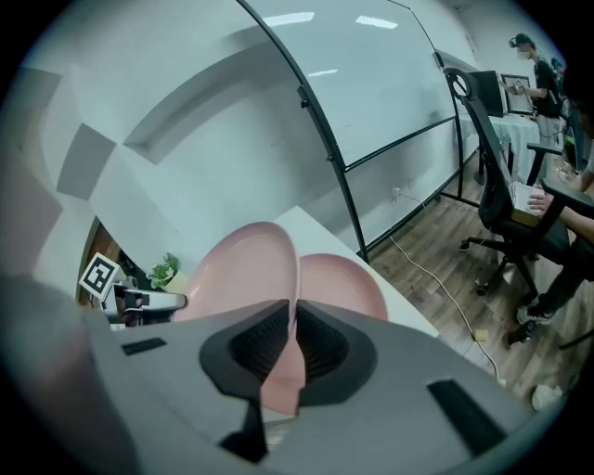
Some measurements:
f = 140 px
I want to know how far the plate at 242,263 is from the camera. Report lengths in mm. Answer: Roughly 214 millimeters
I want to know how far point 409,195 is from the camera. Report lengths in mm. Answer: Roughly 1021 millimeters
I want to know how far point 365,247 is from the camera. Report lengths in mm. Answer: Roughly 671 millimeters
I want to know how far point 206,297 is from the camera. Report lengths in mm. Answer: Roughly 203 millimeters
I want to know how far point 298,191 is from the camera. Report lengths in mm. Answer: Roughly 784 millimeters
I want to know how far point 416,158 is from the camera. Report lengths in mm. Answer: Roughly 882 millimeters
